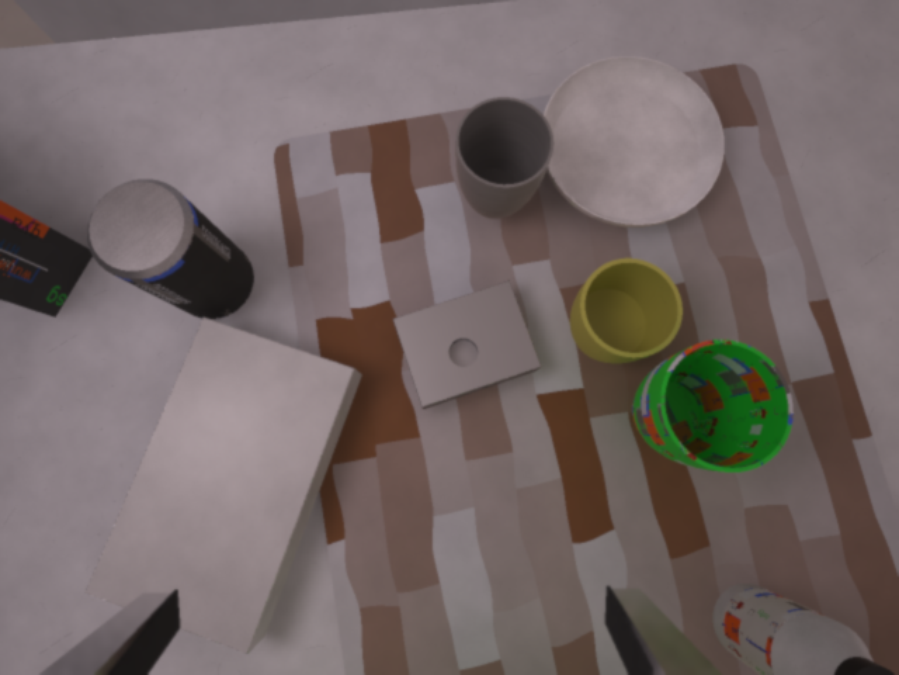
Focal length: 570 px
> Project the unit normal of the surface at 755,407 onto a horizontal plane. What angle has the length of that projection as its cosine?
4°
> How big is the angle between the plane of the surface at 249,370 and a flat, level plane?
0°
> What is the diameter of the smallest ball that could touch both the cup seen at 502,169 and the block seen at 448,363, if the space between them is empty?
5.2 cm
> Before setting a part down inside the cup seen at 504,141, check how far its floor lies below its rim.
8.1 cm
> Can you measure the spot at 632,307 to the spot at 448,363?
15.8 cm
